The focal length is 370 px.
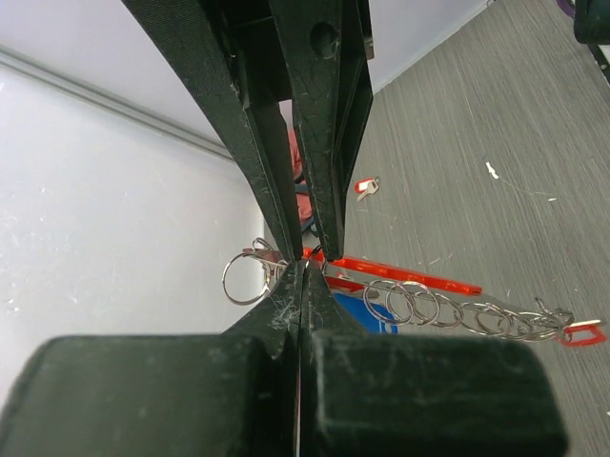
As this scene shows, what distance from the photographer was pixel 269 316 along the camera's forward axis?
0.09 metres

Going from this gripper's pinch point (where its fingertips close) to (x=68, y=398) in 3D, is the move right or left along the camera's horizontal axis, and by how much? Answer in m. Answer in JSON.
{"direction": "left", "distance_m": 0.017}

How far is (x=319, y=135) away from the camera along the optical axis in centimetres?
11.9

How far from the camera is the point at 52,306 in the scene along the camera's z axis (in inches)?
23.94

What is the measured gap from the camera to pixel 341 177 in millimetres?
143

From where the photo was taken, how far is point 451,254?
52.9cm

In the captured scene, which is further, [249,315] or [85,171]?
[85,171]

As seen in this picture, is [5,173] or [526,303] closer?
[526,303]

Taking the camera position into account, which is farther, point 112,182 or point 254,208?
point 254,208

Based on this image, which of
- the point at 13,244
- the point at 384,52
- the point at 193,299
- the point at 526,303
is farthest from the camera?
the point at 193,299

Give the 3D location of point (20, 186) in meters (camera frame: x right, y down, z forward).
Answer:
(-0.494, -0.077, 0.640)

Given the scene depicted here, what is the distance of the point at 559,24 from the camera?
49.5 cm

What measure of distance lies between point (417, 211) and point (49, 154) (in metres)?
0.67

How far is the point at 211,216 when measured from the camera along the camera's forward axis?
34.62 inches

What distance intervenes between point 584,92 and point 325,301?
1.700 ft

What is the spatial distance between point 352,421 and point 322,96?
9.8 cm

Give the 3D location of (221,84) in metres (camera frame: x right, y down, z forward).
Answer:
(-0.025, -0.044, 0.112)

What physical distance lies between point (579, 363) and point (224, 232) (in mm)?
706

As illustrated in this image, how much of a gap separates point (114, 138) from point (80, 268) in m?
0.29

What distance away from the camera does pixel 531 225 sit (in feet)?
1.50

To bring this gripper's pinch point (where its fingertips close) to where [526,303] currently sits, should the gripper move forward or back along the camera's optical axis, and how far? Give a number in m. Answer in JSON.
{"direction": "forward", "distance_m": 0.290}

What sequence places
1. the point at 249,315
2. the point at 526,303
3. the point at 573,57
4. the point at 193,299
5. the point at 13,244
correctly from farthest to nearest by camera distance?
the point at 193,299 → the point at 13,244 → the point at 573,57 → the point at 526,303 → the point at 249,315

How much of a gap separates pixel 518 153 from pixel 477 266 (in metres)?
0.16

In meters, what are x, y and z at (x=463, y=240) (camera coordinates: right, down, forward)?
(0.222, 0.014, 0.521)

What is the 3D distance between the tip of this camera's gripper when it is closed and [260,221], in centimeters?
82.7

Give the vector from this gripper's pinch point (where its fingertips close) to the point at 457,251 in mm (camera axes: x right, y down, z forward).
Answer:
(216, 13, 374)

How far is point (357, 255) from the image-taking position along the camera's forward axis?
670 millimetres
